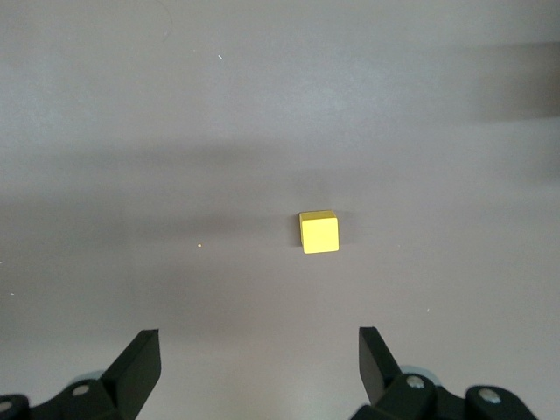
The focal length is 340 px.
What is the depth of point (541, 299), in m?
0.562
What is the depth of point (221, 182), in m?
0.501
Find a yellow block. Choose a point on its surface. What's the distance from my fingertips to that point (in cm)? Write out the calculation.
Where the fingertips would meet: at (259, 334), depth ~ 16.4 cm
Yellow block: at (318, 225), depth ~ 47.3 cm
Forward = object depth - fingertip depth = 47.3 - 16.4 = 30.9 cm
Right of the fingertips ~ 6.1 cm
Down from the fingertips ~ -4.0 cm
Total distance = sqrt(forward**2 + right**2 + down**2) = sqrt(30.9**2 + 6.1**2 + (-4.0)**2) = 31.7 cm
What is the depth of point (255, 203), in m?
0.510
